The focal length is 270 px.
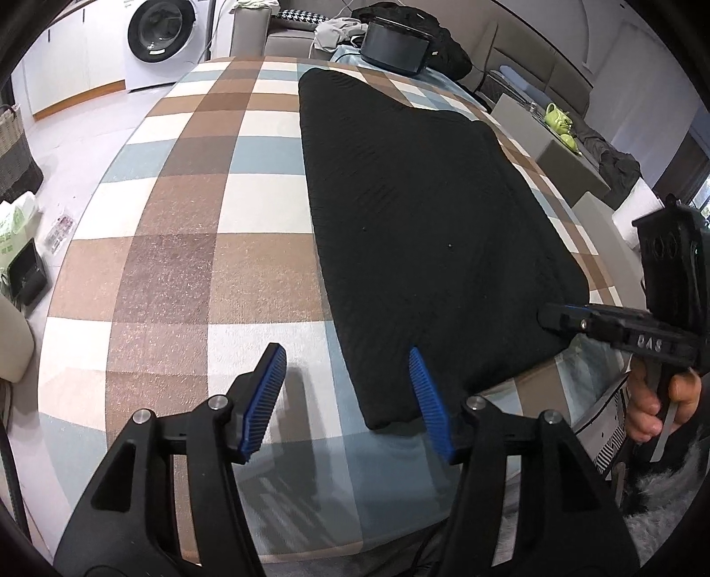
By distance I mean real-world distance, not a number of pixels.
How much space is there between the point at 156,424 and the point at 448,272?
0.20 metres

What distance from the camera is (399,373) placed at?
5.83 inches

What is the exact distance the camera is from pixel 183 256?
6.19 inches

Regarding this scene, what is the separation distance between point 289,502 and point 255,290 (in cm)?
12.3

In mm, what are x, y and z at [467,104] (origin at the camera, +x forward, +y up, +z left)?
(557, 456, -315)

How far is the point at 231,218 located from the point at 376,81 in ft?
1.51

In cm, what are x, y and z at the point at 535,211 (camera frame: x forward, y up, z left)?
(29.1, 9.0, -25.0)

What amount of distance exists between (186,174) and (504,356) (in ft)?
0.97

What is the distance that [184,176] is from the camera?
0.635 ft

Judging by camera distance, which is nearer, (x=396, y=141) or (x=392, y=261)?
(x=392, y=261)

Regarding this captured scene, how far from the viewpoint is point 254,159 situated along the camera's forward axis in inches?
8.77

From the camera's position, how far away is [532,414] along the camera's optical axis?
16.0 centimetres

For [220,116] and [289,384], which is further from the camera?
[220,116]

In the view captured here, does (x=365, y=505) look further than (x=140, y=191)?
No

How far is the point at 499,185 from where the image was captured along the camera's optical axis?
29.1cm

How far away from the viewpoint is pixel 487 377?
0.539 feet

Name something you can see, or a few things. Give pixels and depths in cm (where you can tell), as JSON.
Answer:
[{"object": "washing machine", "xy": [162, 37]}, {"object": "black knit garment", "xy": [425, 231], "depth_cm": 21.6}, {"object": "checked tablecloth", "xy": [186, 248], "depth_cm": 16.1}, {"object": "woven basket", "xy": [13, 150]}, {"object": "black bag", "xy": [394, 45]}]

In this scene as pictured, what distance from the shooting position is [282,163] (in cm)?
22.8
